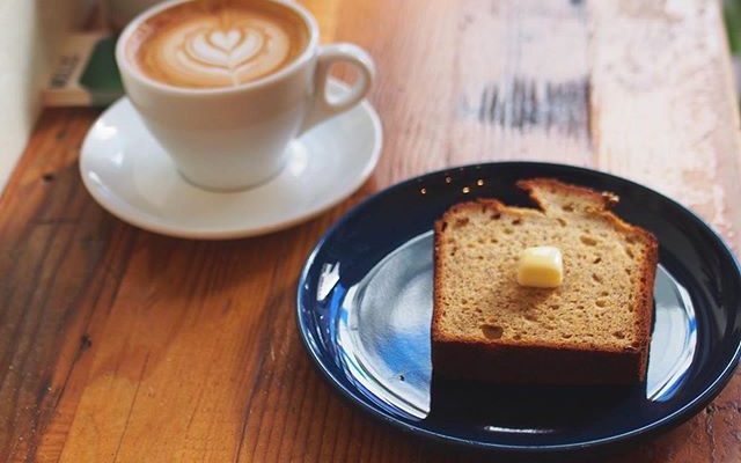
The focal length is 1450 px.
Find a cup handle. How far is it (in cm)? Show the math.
Location: (322, 80)
Endpoints: (300, 133), (359, 46)
Span in pixels = sqrt((359 - 300)^2 + (133 - 46)^2) = 105 px
Physical span: about 5.2 cm
Depth = focal length * physical span / span in pixels = 1450 * 5.2 / 105 = 71.8 cm
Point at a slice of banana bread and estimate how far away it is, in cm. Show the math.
Location: (543, 317)
Endpoints: (434, 292), (652, 289)
Span in pixels = sqrt((652 - 434)^2 + (292 - 289)^2) = 218 px
Physical span: about 9.0 cm
Depth = focal length * physical span / span in pixels = 1450 * 9.0 / 218 = 59.9 cm
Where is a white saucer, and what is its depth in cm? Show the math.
Location: (230, 213)
Endpoints: (85, 185), (374, 167)
Span in pixels = sqrt((374 - 85)^2 + (185 - 167)^2) = 290 px
Physical span: about 14.5 cm
Depth = focal length * physical span / span in pixels = 1450 * 14.5 / 290 = 72.5 cm
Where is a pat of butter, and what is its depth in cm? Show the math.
Location: (541, 267)
Endpoints: (518, 270), (563, 265)
Span in pixels = sqrt((563 - 518)^2 + (270 - 265)^2) = 45 px
Physical span: about 1.9 cm
Depth = focal length * physical span / span in pixels = 1450 * 1.9 / 45 = 61.2 cm
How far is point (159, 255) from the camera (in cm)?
68.4
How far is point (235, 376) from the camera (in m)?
0.610
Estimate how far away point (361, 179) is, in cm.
69.9
